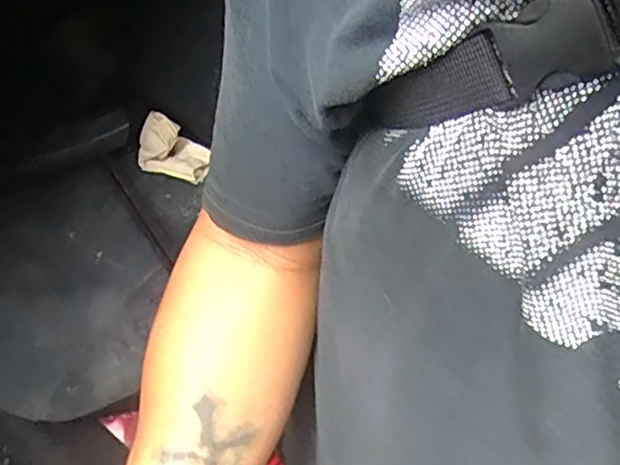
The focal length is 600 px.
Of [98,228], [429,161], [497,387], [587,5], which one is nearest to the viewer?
[587,5]

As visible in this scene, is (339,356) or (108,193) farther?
(108,193)

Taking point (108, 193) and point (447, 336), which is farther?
point (108, 193)

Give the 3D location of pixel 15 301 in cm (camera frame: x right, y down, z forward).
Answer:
(-40.7, 9.6, 82.5)

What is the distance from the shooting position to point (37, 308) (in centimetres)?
80.4

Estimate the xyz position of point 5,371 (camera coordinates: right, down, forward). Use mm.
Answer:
(-387, 176, 758)

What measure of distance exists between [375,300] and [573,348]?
0.096 metres

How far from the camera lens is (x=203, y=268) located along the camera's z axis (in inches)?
14.96

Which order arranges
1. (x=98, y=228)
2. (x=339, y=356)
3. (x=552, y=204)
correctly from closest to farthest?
(x=552, y=204)
(x=339, y=356)
(x=98, y=228)

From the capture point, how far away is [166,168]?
100.9 centimetres

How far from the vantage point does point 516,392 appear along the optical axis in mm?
253

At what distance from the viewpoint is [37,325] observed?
785mm

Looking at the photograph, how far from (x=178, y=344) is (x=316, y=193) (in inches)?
5.28

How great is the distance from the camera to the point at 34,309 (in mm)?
803

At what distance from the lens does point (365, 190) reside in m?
0.268

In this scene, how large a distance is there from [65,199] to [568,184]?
2.811 feet

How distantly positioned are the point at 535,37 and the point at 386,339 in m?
0.162

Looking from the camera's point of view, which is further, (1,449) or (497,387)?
(1,449)

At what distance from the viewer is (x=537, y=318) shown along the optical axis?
225 mm

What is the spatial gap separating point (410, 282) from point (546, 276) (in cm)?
6.7

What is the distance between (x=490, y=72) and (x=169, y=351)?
26.2cm

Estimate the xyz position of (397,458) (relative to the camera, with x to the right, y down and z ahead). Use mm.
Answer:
(45, 117, 309)

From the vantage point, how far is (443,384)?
0.275 metres
